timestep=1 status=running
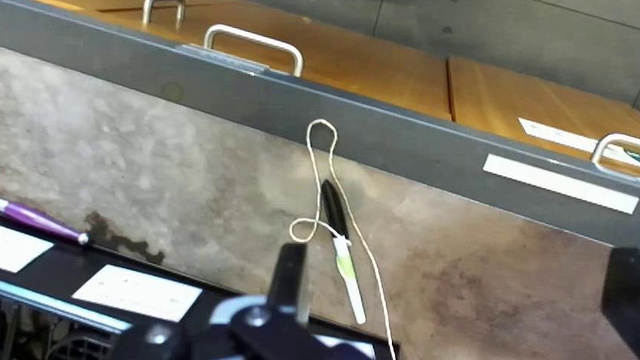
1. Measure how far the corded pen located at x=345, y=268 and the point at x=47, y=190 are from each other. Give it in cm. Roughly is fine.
29
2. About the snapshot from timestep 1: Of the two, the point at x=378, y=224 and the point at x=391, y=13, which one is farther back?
point at x=391, y=13
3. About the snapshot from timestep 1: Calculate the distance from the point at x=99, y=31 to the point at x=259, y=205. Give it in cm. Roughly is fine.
19
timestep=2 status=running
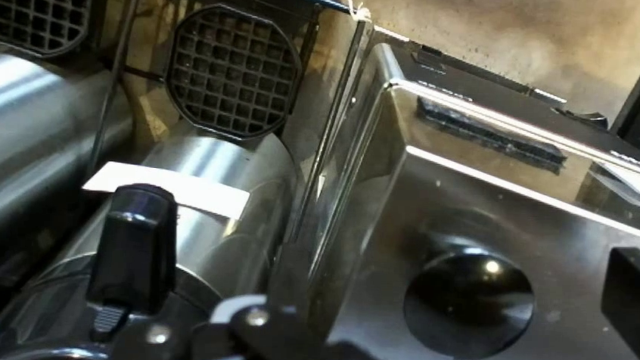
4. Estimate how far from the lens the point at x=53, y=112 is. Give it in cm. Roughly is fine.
45
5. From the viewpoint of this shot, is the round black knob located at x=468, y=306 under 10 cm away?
No.
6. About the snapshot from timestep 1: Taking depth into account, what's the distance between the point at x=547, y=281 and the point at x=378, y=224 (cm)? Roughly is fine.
16
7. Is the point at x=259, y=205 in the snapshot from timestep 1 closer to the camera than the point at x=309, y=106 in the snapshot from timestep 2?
Yes.
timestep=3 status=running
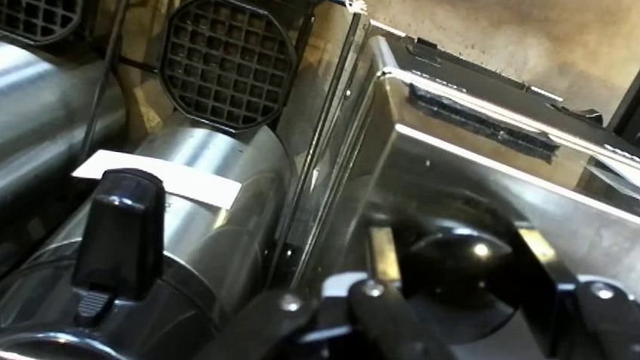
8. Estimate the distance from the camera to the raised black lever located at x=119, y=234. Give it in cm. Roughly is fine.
26
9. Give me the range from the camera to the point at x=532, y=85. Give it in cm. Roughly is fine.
56
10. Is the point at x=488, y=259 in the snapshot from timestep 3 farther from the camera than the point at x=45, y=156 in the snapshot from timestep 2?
No.
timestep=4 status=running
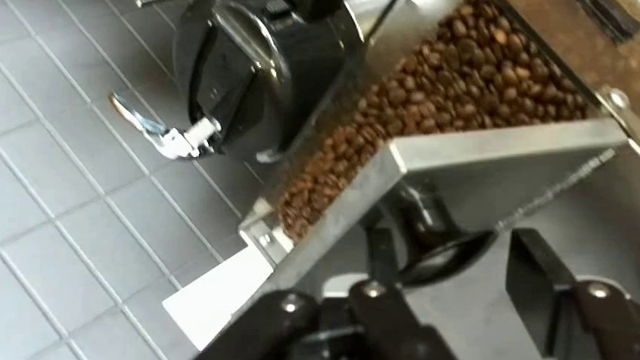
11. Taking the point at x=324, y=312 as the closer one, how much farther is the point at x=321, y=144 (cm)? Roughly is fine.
21
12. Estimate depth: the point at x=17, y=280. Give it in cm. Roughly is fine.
44
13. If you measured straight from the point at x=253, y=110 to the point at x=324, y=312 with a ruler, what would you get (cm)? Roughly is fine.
29
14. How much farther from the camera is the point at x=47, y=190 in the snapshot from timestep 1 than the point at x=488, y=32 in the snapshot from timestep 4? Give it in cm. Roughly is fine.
30
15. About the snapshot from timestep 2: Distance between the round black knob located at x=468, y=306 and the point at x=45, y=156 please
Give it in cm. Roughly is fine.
36
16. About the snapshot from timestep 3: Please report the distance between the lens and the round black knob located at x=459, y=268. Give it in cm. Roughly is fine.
15
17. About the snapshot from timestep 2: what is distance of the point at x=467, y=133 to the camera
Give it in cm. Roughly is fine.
22
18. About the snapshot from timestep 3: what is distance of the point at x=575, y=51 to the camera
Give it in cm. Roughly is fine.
55
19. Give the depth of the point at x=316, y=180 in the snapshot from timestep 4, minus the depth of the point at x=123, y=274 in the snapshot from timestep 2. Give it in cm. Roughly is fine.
8
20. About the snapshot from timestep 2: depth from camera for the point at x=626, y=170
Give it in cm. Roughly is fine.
27
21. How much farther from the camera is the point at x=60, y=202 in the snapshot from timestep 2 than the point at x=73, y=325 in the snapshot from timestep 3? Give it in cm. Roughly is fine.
21
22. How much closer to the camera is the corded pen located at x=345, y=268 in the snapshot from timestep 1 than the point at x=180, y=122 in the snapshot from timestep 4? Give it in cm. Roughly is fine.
10
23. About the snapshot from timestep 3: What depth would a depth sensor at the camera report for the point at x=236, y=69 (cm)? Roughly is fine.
47
